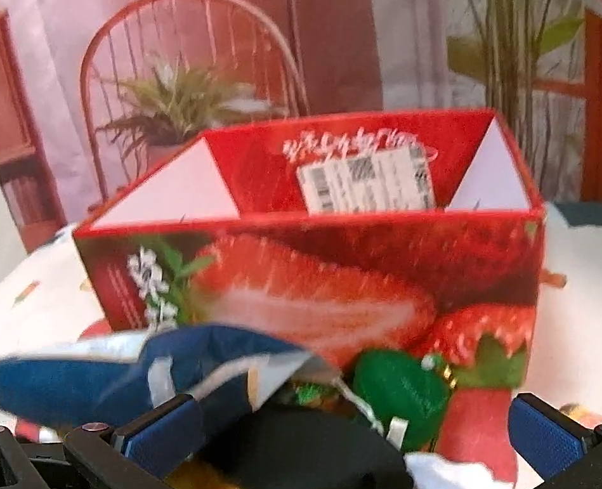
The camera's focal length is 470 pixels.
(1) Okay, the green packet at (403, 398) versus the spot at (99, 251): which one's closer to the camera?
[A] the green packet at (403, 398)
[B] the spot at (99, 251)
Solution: A
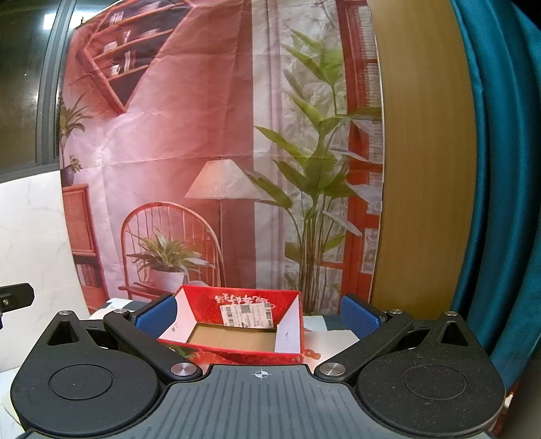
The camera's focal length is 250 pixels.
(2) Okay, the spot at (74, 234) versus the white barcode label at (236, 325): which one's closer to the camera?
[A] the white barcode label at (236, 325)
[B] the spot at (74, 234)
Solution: A
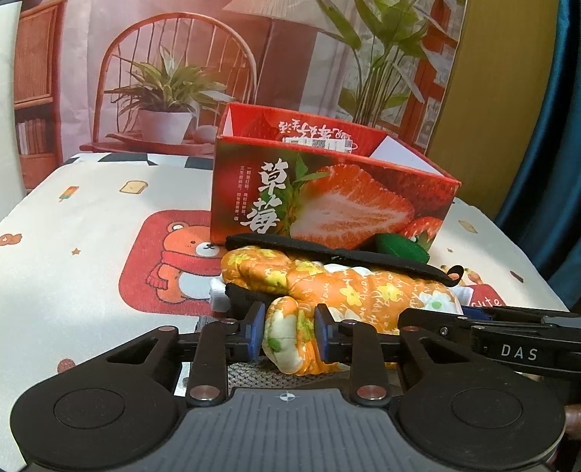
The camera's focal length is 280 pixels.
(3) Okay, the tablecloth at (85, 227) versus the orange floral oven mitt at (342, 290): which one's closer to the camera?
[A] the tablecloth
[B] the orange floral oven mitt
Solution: B
